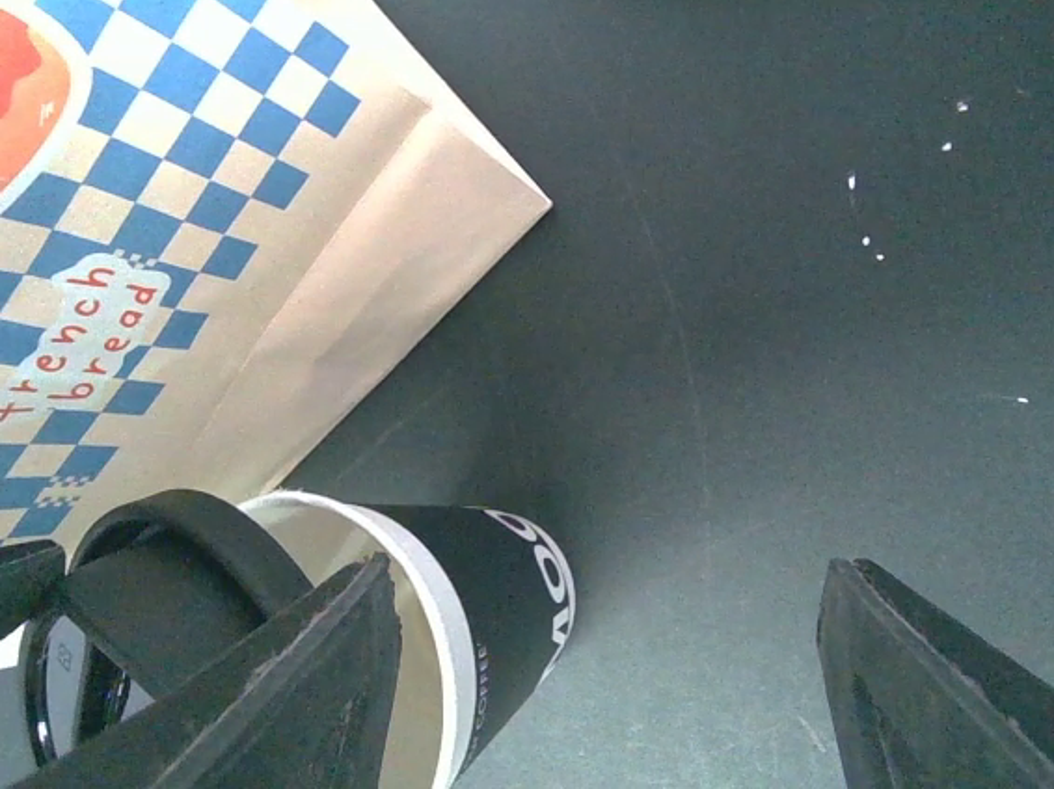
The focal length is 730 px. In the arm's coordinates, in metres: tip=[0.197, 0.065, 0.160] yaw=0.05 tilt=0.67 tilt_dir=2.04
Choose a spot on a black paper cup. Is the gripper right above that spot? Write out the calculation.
Black paper cup: at (481, 579)
Spot straight below the gripper: (751, 513)
Gap right in the image ≈ -0.057 m
Gap up in the image ≈ -0.011 m
Image right, in the arm's axes = (cos(yaw), sin(yaw)) = (cos(0.05), sin(0.05)) = (0.999, 0.050)
Image up, in the arm's axes = (-sin(yaw), cos(yaw)) = (-0.050, 0.999)
Move = gap right · image right + gap up · image up = -0.057 · (0.999, 0.050) + (-0.011) · (-0.050, 0.999) = (-0.056, -0.014) m
Goal = tip + move = (0.197, 0.065) + (-0.056, -0.014) = (0.141, 0.051) m
Distance to move = √((-0.056)² + (-0.014)²) = 0.058 m
Lined up (within 0.02 m)? 0.058 ≥ 0.02, so no
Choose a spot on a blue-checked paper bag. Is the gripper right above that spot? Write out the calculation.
Blue-checked paper bag: at (254, 198)
Spot straight below the gripper: (751, 513)
Gap right in the image ≈ -0.105 m
Gap up in the image ≈ 0.082 m
Image right, in the arm's axes = (cos(yaw), sin(yaw)) = (cos(0.05), sin(0.05)) = (0.999, 0.050)
Image up, in the arm's axes = (-sin(yaw), cos(yaw)) = (-0.050, 0.999)
Move = gap right · image right + gap up · image up = -0.105 · (0.999, 0.050) + 0.082 · (-0.050, 0.999) = (-0.109, 0.077) m
Goal = tip + move = (0.197, 0.065) + (-0.109, 0.077) = (0.088, 0.142) m
Distance to move = √((-0.109)² + 0.077²) = 0.133 m
Lined up (within 0.02 m)? 0.133 ≥ 0.02, so no
